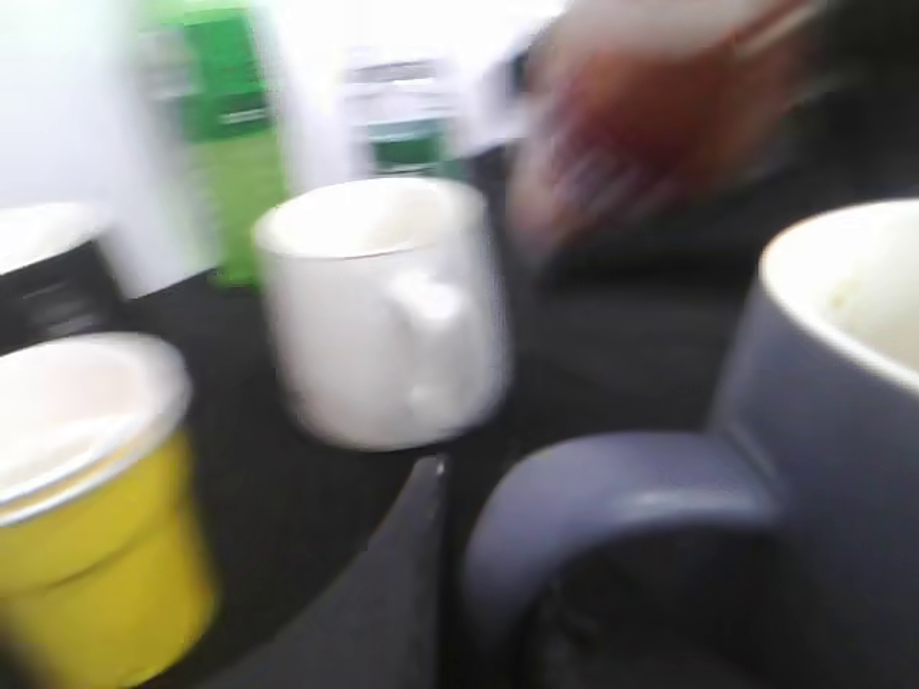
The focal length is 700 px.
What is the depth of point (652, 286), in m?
0.384
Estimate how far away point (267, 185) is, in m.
0.405
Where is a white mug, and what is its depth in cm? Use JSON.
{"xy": [384, 307], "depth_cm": 25.4}
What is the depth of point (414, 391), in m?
0.268
